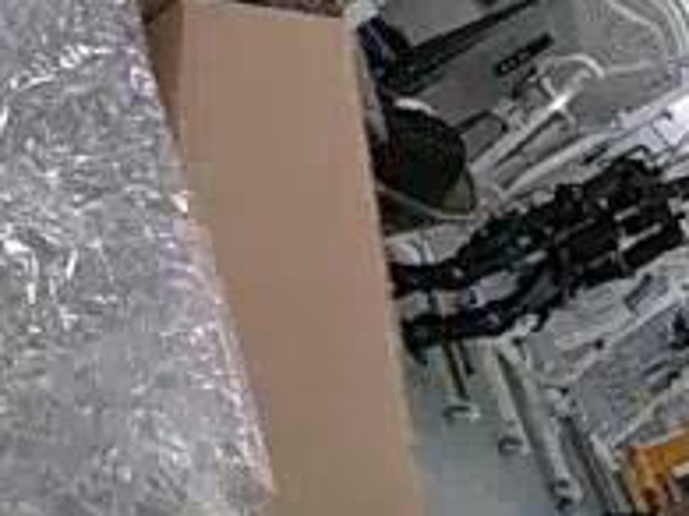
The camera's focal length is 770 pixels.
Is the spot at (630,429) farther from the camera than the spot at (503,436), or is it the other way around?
The spot at (630,429) lies farther out.

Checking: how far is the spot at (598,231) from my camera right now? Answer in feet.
Depth: 10.2ft.

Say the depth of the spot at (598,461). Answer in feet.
Approximately 17.1ft.

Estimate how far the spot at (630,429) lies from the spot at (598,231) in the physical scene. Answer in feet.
Straight line: 8.1ft.

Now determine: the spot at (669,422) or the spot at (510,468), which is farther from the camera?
The spot at (669,422).

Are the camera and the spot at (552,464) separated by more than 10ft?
yes

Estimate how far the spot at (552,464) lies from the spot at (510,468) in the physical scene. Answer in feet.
The distance is about 2.0ft.

